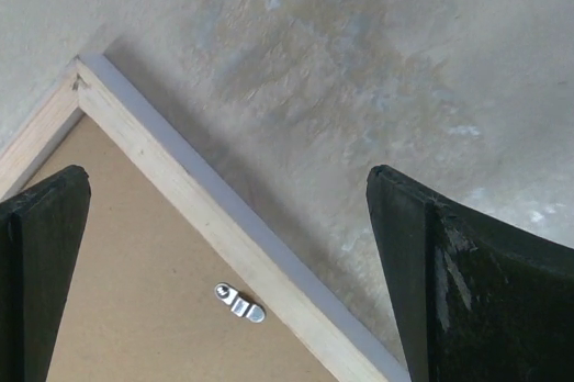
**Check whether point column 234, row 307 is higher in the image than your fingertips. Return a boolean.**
False

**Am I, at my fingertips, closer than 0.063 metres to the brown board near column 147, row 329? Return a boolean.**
False

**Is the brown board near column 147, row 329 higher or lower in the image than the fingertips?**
Lower

